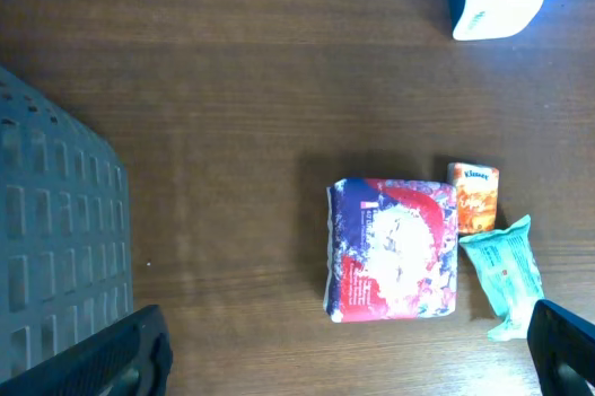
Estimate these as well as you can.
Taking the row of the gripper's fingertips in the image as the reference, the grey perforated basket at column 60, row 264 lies above it.
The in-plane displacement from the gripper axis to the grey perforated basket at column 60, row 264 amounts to 189 millimetres to the left and 73 millimetres down.
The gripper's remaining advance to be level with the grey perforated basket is 120 millimetres.
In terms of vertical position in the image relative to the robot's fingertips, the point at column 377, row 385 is further down.
